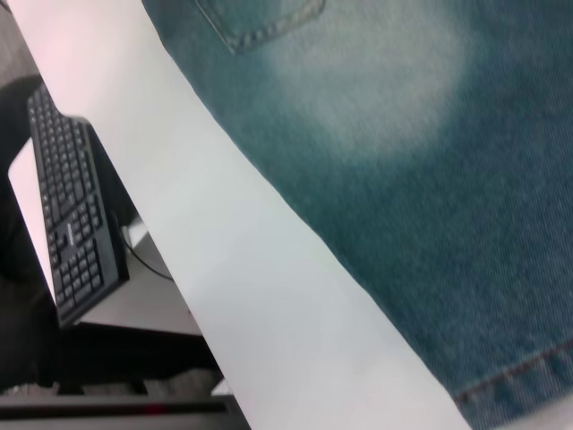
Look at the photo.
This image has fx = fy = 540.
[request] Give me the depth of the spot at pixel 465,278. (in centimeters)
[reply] 22.9
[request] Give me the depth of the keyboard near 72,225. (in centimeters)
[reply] 74.2
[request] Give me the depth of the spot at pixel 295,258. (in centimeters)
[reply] 28.7
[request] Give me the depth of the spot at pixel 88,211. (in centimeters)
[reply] 72.6
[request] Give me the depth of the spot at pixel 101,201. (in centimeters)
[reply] 71.0
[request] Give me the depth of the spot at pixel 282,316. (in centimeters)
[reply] 28.3
